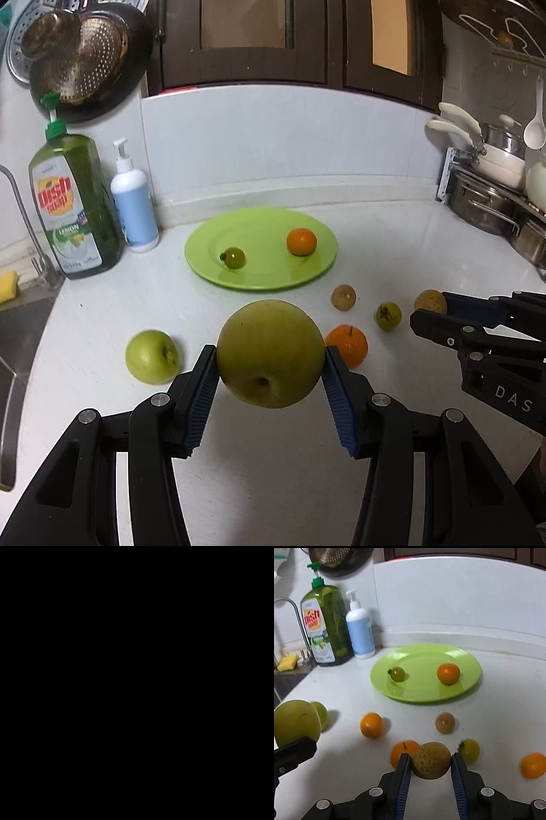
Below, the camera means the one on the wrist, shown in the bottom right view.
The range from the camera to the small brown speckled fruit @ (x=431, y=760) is 11.0 cm.
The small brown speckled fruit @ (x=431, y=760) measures 2.6 cm across.
